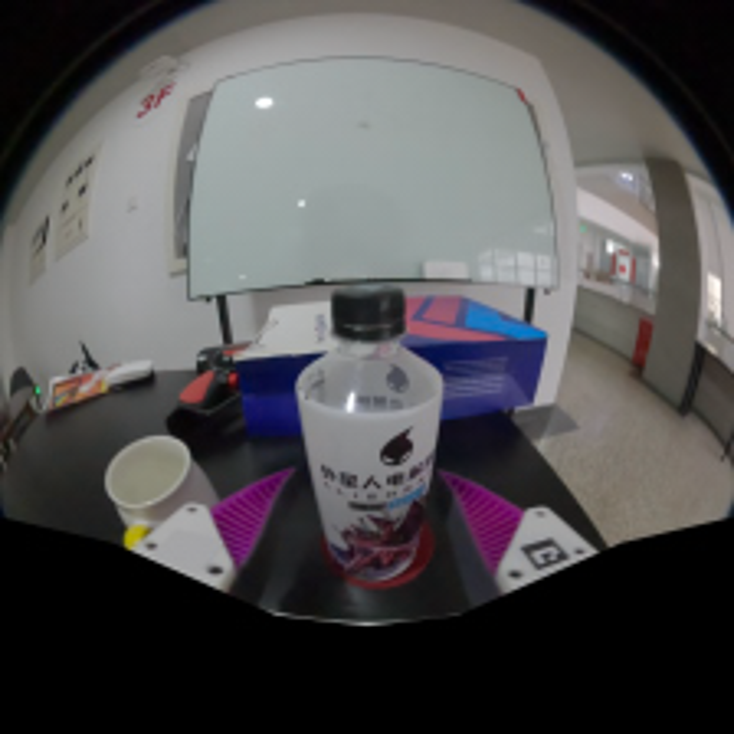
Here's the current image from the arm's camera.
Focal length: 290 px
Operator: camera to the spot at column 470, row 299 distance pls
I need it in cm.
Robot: 54.7 cm
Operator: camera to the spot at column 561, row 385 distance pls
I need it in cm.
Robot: 207.6 cm
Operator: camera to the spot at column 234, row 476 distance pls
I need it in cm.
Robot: 26.2 cm
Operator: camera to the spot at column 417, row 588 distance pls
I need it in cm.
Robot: 15.7 cm
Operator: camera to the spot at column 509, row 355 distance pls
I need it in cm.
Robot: 33.7 cm
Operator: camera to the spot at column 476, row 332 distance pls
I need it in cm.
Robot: 35.9 cm
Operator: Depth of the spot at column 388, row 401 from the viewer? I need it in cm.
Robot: 9.9 cm
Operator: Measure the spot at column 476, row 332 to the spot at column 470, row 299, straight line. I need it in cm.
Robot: 21.8 cm
